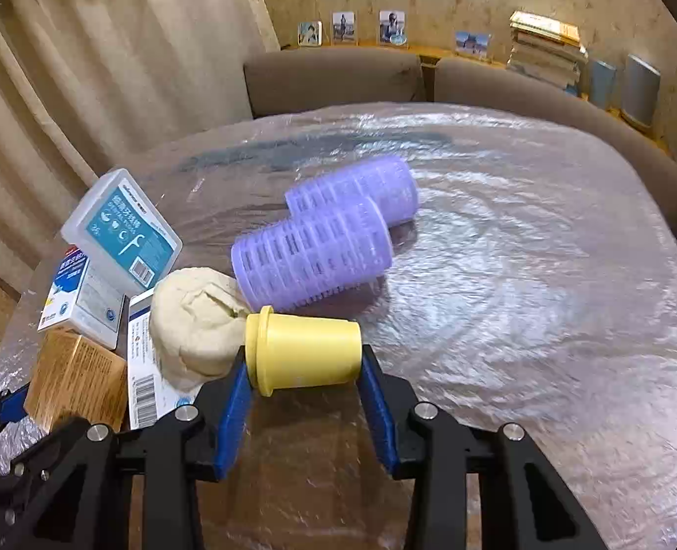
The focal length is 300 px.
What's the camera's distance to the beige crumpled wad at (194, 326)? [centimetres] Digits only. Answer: 11.9
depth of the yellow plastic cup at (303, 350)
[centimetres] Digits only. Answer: 10.5
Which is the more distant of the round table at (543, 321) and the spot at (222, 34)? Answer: spot at (222, 34)
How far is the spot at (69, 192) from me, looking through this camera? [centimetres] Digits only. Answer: 82.4
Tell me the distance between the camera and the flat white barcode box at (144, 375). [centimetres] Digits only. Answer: 12.9
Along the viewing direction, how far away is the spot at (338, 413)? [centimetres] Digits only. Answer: 12.3
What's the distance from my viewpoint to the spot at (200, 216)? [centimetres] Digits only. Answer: 22.2
